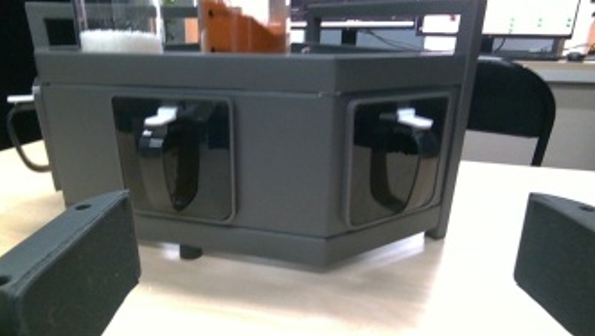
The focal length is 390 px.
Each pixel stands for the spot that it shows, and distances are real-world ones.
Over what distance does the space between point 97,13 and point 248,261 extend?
0.519 feet

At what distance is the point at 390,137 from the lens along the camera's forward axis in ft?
0.574

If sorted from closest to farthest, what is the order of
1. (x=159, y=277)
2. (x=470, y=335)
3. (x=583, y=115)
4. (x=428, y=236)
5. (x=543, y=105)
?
(x=470, y=335) < (x=159, y=277) < (x=428, y=236) < (x=543, y=105) < (x=583, y=115)

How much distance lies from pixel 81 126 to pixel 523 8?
1880 mm

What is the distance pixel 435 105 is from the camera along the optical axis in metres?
0.190

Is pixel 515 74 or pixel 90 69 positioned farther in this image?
pixel 515 74

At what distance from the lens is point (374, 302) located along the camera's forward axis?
183 mm

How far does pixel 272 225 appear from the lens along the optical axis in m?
0.186

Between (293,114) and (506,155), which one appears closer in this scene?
(293,114)

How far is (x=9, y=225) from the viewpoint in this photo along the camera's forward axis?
246 mm

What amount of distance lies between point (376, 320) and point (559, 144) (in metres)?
1.593

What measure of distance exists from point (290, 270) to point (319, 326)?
4.6cm

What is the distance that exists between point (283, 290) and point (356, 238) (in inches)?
1.76

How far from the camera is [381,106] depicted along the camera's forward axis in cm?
17.2

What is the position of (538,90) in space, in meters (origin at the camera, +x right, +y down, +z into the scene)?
(0.482, -0.155, 0.794)

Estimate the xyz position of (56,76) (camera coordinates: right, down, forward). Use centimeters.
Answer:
(-13.1, -5.0, 21.0)

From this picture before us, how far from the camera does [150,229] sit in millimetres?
219

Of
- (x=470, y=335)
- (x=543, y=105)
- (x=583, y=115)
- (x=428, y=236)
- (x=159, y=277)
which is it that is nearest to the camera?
(x=470, y=335)

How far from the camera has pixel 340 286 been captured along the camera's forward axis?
0.195m

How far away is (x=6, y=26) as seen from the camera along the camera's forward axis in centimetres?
140.5

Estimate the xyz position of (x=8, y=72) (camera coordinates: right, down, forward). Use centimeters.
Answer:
(-106.9, -35.2, 142.3)

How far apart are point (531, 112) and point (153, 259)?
82.8 cm

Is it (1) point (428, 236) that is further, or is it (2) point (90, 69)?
(1) point (428, 236)
